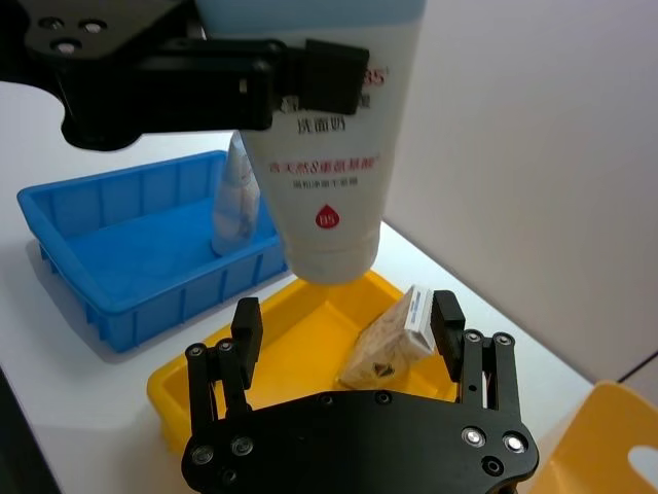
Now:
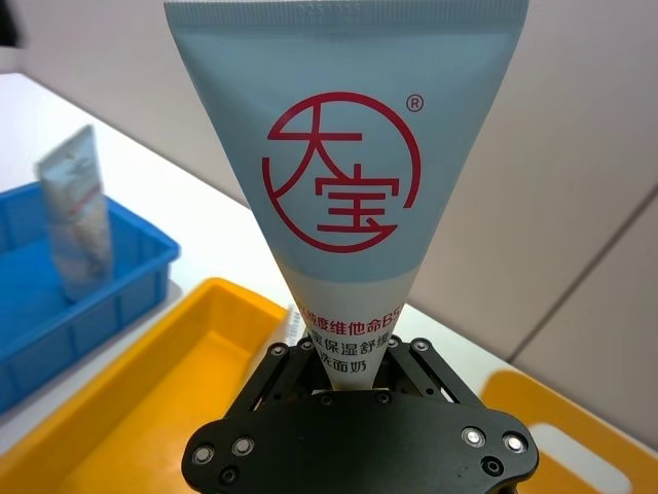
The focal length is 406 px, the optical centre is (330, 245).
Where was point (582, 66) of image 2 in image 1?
out of view
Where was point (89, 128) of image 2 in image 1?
hidden
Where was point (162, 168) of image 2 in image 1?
hidden
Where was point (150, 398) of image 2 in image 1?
[274, 346]
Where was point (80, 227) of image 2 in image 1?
[245, 191]
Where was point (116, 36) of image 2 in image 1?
hidden
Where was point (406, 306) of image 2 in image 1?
[503, 318]
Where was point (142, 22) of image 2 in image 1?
hidden
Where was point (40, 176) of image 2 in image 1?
[231, 143]
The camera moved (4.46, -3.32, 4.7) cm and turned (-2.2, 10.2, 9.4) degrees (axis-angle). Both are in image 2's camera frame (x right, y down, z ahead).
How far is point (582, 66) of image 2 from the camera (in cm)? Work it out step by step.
Same point in image 1: out of view, so can't triangulate
Estimated depth ≈ 32.8 cm
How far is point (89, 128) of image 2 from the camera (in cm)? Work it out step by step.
Same point in image 1: hidden, so can't triangulate
Estimated depth ≈ 29.7 cm
